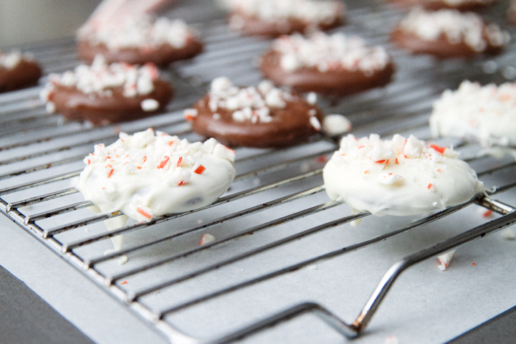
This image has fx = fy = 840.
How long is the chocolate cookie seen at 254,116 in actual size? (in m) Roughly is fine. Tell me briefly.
Approximately 0.05 metres.
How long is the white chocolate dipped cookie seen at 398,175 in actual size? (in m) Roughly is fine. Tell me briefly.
Approximately 0.05 metres.
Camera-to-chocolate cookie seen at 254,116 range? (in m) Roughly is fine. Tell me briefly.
Approximately 0.32 metres.
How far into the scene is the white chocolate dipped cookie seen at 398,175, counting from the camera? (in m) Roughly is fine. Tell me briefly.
It's roughly 0.26 metres from the lens.
